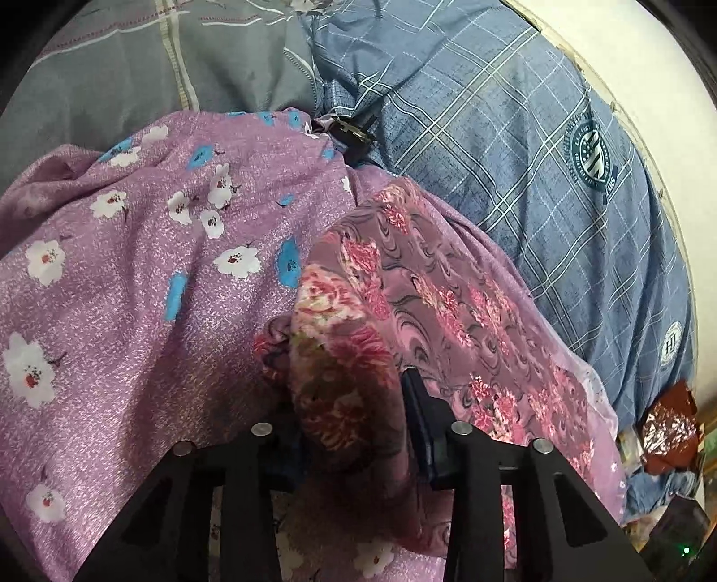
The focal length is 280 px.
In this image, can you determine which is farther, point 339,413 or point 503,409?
point 503,409

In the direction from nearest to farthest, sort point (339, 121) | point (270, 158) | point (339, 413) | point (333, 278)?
point (339, 413) < point (333, 278) < point (270, 158) < point (339, 121)

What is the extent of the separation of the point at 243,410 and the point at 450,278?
0.581ft

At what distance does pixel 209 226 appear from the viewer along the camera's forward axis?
0.116 metres

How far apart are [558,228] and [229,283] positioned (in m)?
0.446

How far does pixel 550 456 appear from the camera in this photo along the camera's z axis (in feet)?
0.194

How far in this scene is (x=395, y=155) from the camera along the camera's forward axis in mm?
341

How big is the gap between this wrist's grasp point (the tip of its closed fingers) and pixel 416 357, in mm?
31

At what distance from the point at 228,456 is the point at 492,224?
0.395 m

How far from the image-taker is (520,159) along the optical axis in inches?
12.33

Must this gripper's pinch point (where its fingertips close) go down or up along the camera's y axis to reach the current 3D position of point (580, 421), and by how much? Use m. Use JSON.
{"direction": "down", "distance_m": 0.125}

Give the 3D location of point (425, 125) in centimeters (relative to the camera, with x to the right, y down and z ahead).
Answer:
(8.8, -24.8, 31.5)

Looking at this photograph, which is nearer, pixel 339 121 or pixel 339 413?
pixel 339 413

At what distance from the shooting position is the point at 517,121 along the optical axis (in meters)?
0.293

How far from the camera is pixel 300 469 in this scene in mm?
72

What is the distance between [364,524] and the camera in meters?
0.079

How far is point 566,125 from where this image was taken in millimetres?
277

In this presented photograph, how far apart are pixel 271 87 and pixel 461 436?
1.054ft

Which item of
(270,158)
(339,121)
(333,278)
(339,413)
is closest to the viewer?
(339,413)

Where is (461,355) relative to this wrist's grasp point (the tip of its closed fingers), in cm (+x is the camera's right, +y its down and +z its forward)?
(6.4, -0.3, 3.7)

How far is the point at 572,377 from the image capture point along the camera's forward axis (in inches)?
13.02

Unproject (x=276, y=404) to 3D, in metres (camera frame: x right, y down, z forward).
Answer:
(-0.033, 0.038, 0.099)

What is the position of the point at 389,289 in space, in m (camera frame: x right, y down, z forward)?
(0.015, -0.009, 0.149)

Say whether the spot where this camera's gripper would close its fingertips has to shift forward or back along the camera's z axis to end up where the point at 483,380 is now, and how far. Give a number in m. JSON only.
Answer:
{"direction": "forward", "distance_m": 0.039}

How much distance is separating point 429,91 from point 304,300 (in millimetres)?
374

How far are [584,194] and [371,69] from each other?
0.380m
